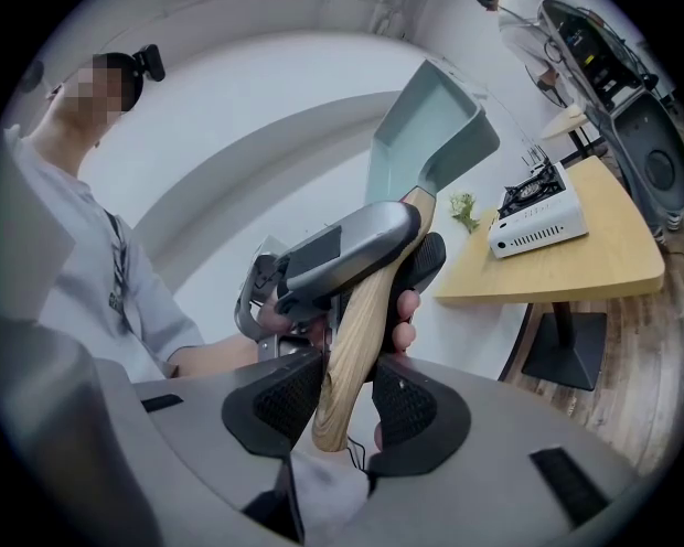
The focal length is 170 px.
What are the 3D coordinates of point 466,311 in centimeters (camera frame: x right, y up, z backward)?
(48.3, -15.0, -55.4)

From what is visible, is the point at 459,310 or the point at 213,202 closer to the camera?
the point at 213,202

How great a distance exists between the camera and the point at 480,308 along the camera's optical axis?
573 millimetres

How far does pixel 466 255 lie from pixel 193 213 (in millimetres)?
943

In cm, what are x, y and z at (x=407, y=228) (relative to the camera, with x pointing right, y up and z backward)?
(2.7, 1.8, -6.4)

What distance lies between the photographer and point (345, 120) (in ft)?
1.746

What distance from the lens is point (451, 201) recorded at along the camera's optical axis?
1.929 feet

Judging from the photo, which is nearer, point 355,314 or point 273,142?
point 355,314

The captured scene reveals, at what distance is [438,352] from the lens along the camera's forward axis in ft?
1.673

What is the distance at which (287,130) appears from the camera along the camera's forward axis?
1.349ft

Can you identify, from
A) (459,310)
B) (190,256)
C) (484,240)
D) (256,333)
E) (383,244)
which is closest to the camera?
(383,244)

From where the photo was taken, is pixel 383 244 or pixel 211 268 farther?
pixel 211 268

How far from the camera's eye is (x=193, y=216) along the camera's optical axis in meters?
0.409

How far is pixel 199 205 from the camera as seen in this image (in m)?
0.398

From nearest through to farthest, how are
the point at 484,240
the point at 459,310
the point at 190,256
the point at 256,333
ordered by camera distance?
the point at 256,333, the point at 190,256, the point at 484,240, the point at 459,310

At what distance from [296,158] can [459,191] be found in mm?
751

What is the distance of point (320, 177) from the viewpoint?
0.521 m

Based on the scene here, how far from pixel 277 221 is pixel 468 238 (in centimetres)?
75.4

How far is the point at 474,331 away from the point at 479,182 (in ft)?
2.688

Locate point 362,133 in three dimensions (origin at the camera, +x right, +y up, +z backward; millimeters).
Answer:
(89, 606, -594)

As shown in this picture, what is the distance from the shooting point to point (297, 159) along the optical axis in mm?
513

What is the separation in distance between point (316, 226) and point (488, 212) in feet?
2.552

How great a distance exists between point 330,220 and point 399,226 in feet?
1.544
